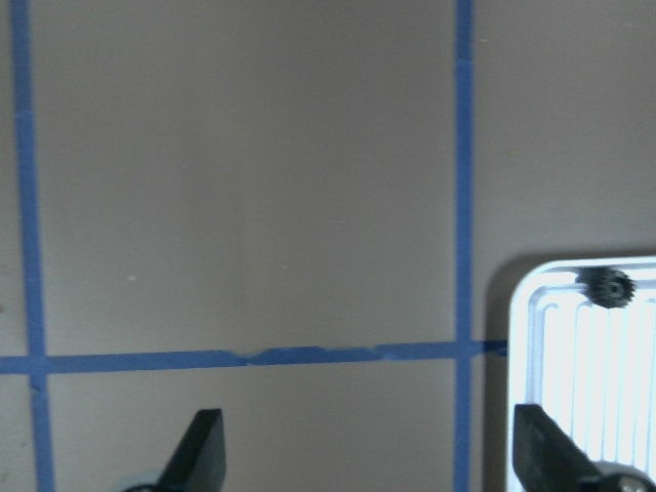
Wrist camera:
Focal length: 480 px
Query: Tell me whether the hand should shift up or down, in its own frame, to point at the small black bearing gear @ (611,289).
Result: up
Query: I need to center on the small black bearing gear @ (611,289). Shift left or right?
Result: right
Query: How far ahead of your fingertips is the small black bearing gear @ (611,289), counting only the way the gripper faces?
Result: 0.114 m
